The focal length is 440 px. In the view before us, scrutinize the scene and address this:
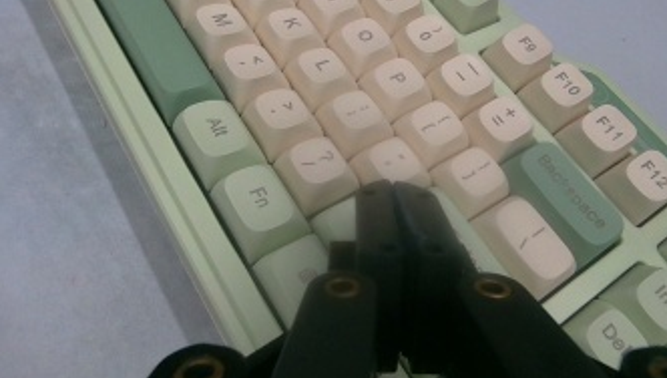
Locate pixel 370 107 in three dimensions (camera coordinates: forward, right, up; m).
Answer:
(0.127, 0.011, 0.023)

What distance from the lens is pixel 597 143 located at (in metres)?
0.13

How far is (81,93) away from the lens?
15.0 centimetres

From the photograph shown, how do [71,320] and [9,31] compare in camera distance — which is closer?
[71,320]

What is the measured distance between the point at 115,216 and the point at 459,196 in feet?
0.33

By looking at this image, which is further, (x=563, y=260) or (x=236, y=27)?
(x=236, y=27)

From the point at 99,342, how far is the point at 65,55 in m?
0.10

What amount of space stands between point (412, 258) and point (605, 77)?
12.7 cm

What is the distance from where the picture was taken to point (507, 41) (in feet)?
0.47

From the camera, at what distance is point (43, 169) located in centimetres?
13.4

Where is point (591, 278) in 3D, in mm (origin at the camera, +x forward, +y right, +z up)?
(115, 71, -25)

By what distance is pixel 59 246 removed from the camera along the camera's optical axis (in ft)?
0.41

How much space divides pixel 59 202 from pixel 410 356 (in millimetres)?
110

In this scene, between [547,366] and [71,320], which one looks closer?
[547,366]

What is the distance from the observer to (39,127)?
0.14 meters

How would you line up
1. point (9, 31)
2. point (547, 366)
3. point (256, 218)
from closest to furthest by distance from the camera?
1. point (547, 366)
2. point (256, 218)
3. point (9, 31)

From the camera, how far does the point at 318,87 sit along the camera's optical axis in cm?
12.9

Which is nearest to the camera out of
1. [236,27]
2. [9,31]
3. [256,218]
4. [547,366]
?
[547,366]

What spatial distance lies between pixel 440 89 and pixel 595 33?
14.4 centimetres

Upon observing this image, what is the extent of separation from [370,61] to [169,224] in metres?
0.08

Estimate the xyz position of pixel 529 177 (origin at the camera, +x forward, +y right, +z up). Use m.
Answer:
(0.120, 0.055, 0.003)

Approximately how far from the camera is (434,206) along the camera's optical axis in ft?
0.29

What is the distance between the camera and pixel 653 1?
248 millimetres
